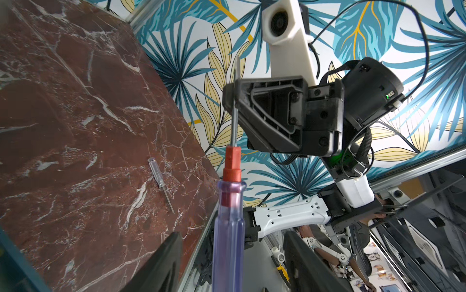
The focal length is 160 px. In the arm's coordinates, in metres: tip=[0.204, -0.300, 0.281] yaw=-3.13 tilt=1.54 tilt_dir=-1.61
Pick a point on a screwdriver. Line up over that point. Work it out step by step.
Screwdriver: pixel (231, 172)
Where the gripper would land: below the picture
Error right in the picture ≈ -0.025 m
Error up in the picture ≈ 0.020 m
Picture right, in the arm's axes = (cos(yaw), sin(yaw)) = (cos(-3.13), sin(-3.13)) = (-1.000, -0.012)
Picture up, in the arm's axes = (-sin(yaw), cos(yaw)) = (0.012, -1.000)
Move = error right × picture right + error up × picture up = -0.025 × (-1.000, -0.012) + 0.020 × (0.012, -1.000) = (0.025, -0.020) m
New position = tip + move = (0.204, -0.300) + (0.025, -0.020) = (0.229, -0.320) m
Distance to move = √(0.025² + (-0.020)²) = 0.032 m
Lined up before moving (within 0.02 m)? 0.032 ≥ 0.02, so no
